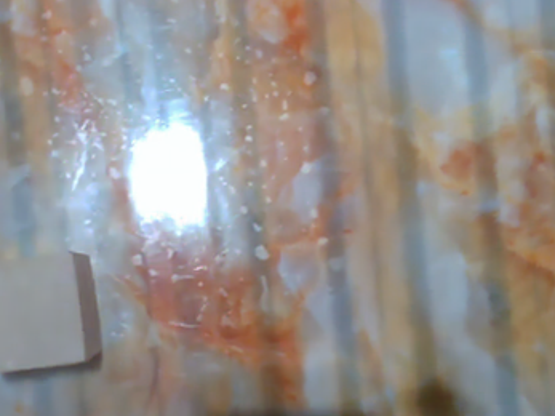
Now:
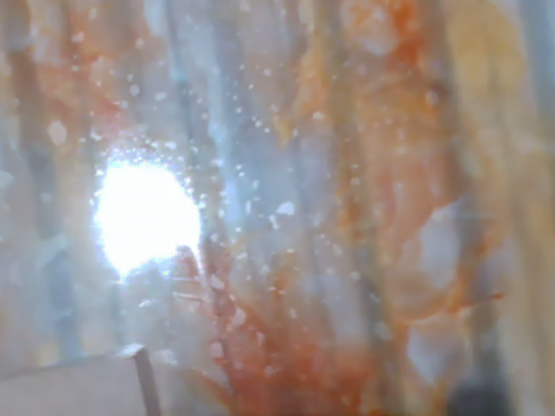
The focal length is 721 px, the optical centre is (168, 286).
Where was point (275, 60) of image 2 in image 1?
[195, 42]
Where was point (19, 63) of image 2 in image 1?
[2, 32]
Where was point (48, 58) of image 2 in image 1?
[24, 29]
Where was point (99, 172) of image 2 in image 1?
[57, 118]
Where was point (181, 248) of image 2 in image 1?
[115, 181]
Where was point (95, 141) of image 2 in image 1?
[54, 95]
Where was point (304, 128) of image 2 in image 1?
[213, 95]
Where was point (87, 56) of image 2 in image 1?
[53, 30]
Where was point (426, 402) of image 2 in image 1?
[288, 306]
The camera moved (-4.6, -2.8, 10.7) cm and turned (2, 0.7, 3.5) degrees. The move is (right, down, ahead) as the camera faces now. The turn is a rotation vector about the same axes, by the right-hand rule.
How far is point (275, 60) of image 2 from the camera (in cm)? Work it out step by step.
Same point in image 1: (195, 42)
Lens distortion: small
With the camera's turn undone = (195, 42) rotated by (-2, -0.7, -3.5) degrees = (172, 69)
Parallax in x = 172 - 275 = -103 px
Pixels from centre = 172 - 168 = 4 px
Depth = (focal length * move right - pixels from centre * move ahead) / parallax = (721 * (-4.6) - 4 * 10.7) / (-103) = (-3316.6 - 42.8) / (-103) = -3359.4 / (-103) = 32.6 cm
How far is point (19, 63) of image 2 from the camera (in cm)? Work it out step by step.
Same point in image 1: (2, 32)
Lens distortion: small
With the camera's turn undone = (2, 32) rotated by (-2, -0.7, -3.5) degrees = (-20, 70)
Parallax in x = -20 - 19 = -39 px
Pixels from centre = -20 - 168 = -188 px
Depth = (focal length * move right - pixels from centre * move ahead) / parallax = (721 * (-4.6) - (-188) * 10.7) / (-39) = (-3316.6 - (-2011.6)) / (-39) = -1305 / (-39) = 33.5 cm
